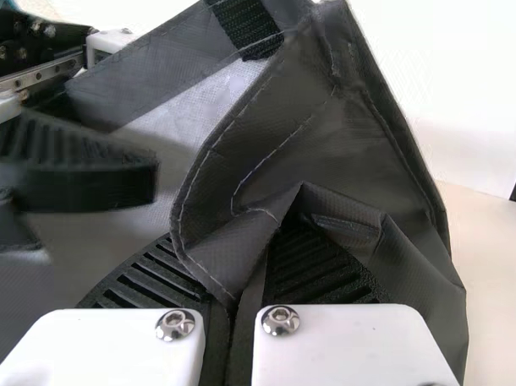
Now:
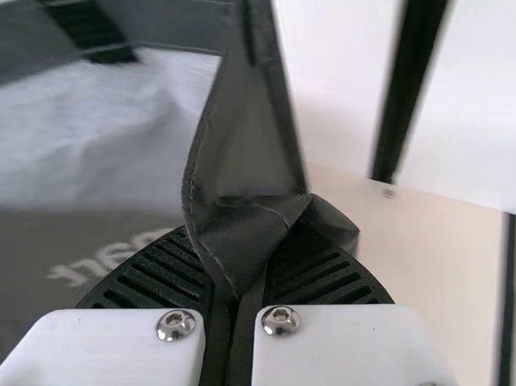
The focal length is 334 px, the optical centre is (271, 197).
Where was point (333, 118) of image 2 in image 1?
[473, 126]
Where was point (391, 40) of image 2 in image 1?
out of view
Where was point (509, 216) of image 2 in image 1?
out of view
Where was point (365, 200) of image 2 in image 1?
[507, 227]
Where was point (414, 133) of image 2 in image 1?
out of view
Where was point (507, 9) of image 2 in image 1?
out of view
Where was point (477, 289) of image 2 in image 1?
out of view
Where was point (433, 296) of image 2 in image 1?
out of view
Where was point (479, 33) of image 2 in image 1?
out of view
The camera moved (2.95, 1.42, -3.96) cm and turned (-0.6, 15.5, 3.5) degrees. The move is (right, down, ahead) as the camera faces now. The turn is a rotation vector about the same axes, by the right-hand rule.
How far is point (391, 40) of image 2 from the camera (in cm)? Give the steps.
In image 1: out of view, so can't triangulate
Depth by eye: about 33.2 cm
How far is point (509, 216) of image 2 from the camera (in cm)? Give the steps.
In image 1: out of view, so can't triangulate
Depth by eye: about 46.3 cm
